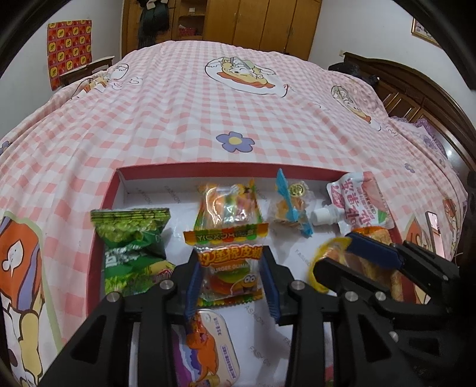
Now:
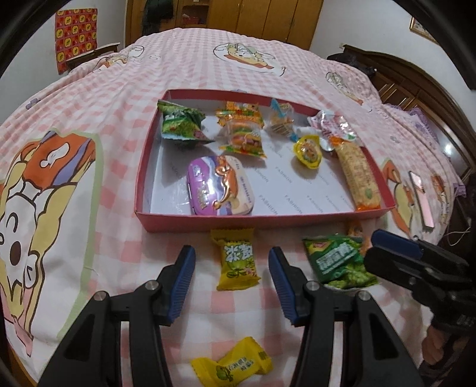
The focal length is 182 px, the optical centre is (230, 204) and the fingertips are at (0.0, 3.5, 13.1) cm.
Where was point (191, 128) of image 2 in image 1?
[146, 278]
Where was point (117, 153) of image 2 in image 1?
[67, 282]
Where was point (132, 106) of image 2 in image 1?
[84, 183]
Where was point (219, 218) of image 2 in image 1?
out of view
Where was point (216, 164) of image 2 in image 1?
[188, 330]
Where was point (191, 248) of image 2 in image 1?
out of view
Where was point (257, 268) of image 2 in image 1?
out of view
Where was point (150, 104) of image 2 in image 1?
[106, 176]
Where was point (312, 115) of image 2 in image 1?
[333, 179]
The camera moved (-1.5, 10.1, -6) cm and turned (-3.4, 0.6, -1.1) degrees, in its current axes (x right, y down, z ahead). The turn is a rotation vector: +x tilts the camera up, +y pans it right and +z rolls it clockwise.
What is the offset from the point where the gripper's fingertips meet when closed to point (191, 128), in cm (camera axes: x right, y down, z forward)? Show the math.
In image 1: (146, 278)
Lens distortion: too large to triangulate
Depth by eye ≈ 15.1 cm
Right of the camera ≈ -3.5 cm
Down from the camera ≈ -6.7 cm
From the fingertips = (right, down, depth) - fingertips = (-3.5, -6.7, 15.1) - (0.0, 3.5, 13.1) = (-3.5, -10.2, 2.0) cm
Would closing now pinch that exact spot? no
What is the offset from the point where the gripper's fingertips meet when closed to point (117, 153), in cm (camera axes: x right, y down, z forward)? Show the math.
In image 1: (67, 282)
Lens distortion: too large to triangulate
Depth by eye ≈ 14.9 cm
Right of the camera ≈ -11.0 cm
Down from the camera ≈ -4.9 cm
From the fingertips = (right, down, depth) - fingertips = (-11.0, -4.9, 14.9) - (0.0, 3.5, 13.1) = (-11.0, -8.4, 1.8) cm
Would closing now pinch that exact spot? no
